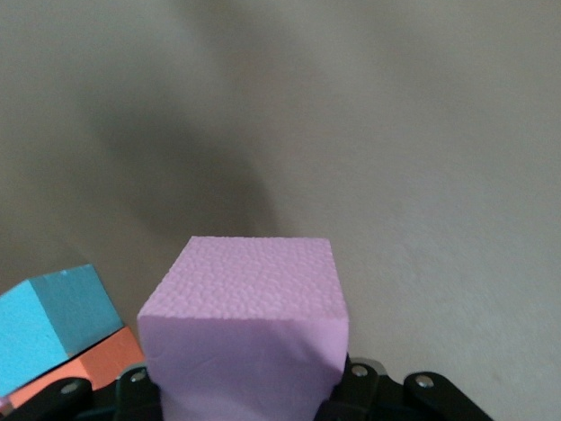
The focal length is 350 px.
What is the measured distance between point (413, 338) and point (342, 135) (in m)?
0.159

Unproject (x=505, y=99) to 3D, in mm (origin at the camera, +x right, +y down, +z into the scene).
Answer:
(160, -79, 244)

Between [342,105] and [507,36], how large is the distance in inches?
4.89

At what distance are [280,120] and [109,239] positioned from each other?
169mm

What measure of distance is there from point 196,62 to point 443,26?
18.7cm

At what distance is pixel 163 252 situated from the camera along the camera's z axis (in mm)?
279

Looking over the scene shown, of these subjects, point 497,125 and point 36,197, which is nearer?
point 497,125

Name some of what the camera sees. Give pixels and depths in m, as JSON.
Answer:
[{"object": "pink cube", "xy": [244, 327], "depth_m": 0.095}]

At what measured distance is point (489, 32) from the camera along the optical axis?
24.5 centimetres

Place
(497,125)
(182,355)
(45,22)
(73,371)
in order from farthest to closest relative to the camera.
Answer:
(45,22), (497,125), (73,371), (182,355)

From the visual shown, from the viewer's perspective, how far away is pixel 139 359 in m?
0.273

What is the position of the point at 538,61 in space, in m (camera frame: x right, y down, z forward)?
(0.182, -0.105, 0.241)

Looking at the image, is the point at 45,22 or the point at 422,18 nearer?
the point at 422,18

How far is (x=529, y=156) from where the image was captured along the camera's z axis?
243 millimetres

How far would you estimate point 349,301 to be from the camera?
0.260 meters

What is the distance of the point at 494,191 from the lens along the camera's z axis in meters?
0.246

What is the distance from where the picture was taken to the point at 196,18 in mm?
274

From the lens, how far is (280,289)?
0.109 metres
